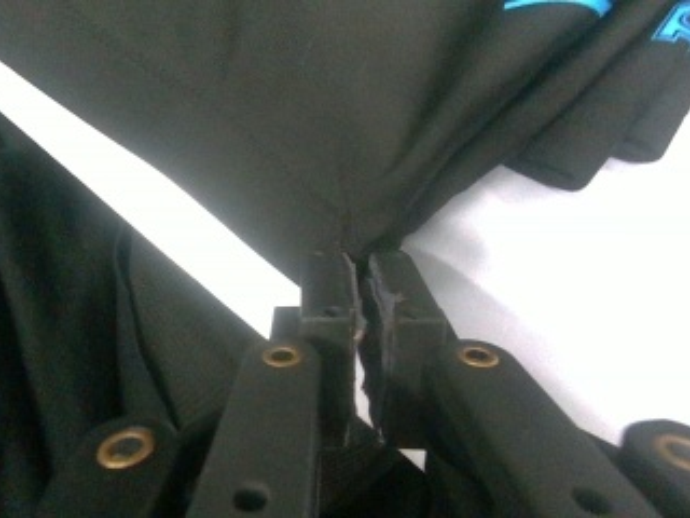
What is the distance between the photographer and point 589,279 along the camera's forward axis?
11.7 centimetres

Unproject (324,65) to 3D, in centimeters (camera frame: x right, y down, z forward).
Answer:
(-0.5, -4.8, 11.7)

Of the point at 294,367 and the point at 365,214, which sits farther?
the point at 365,214

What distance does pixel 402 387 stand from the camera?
3.00 inches

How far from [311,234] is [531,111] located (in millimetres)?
53

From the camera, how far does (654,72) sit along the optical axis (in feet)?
0.362

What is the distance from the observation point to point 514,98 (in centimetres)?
9.7

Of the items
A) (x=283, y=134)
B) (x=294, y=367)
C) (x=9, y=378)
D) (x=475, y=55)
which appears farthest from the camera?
(x=9, y=378)

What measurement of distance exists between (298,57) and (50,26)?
8.5 centimetres

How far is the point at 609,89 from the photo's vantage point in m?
0.103

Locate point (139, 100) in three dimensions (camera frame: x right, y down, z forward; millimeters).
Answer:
(-62, -47, 135)

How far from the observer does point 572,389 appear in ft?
0.371

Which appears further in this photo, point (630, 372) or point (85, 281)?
point (85, 281)

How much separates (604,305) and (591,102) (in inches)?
1.87

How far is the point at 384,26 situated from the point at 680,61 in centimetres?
6.6

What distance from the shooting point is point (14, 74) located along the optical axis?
0.172 metres

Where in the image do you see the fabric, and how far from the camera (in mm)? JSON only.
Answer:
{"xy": [313, 119], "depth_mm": 116}

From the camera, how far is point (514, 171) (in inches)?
4.91
